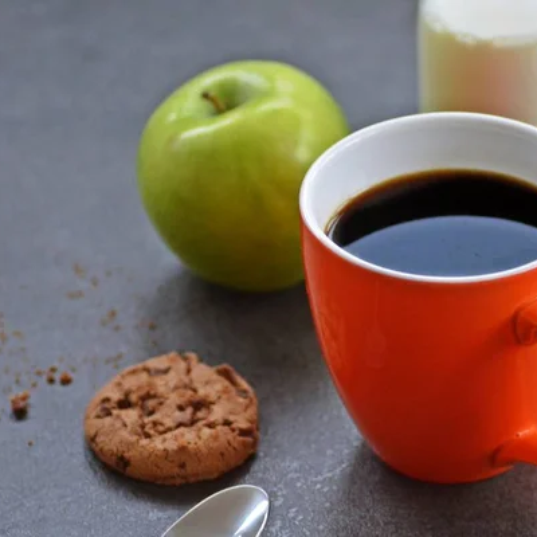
Prompt: Hey, how wide's the green apple?
A) 8cm B) 13cm
Response: A) 8cm

Prompt: What's the camera's distance to the green apple?
A) 142cm B) 67cm
Response: B) 67cm

Prompt: what depth is the orange coffee mug at
A) 57cm B) 27cm
Response: A) 57cm

